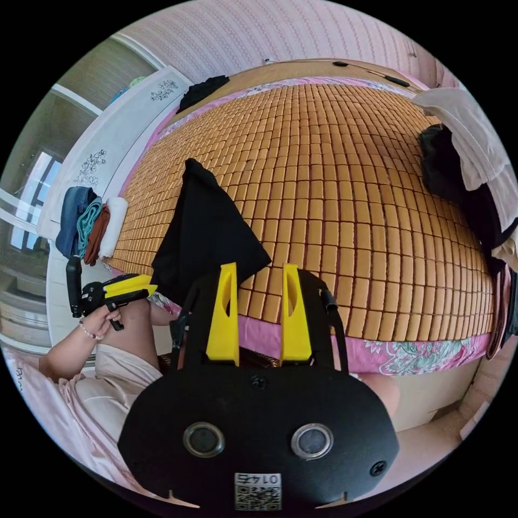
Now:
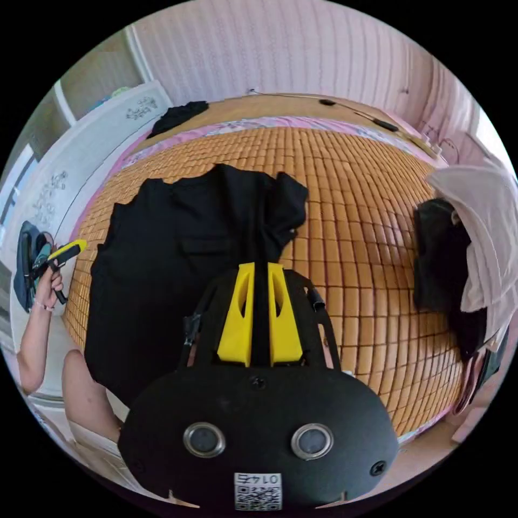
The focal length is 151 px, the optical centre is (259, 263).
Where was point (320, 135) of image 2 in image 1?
[334, 87]
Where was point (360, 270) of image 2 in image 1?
[372, 157]
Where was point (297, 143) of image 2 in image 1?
[316, 93]
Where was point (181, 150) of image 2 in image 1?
[218, 111]
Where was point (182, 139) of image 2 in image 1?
[215, 105]
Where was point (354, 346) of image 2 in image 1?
[377, 202]
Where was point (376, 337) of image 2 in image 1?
[395, 199]
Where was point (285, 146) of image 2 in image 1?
[306, 96]
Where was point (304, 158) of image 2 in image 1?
[322, 102]
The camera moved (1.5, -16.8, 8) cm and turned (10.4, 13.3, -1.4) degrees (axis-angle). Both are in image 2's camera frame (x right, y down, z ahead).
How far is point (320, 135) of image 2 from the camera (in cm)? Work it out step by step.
Same point in image 1: (334, 87)
Lens distortion: too large to triangulate
Depth ≈ 37.5 cm
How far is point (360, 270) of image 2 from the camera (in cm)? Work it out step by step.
Same point in image 1: (372, 157)
Lens distortion: too large to triangulate
Depth ≈ 20.1 cm
